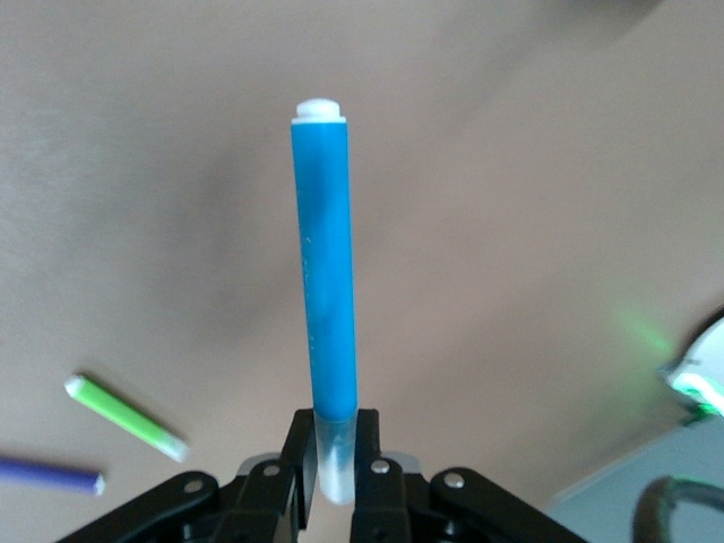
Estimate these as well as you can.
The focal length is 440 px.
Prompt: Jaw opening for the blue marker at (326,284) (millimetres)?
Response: 15 millimetres

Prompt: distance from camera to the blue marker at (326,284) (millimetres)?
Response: 127 millimetres

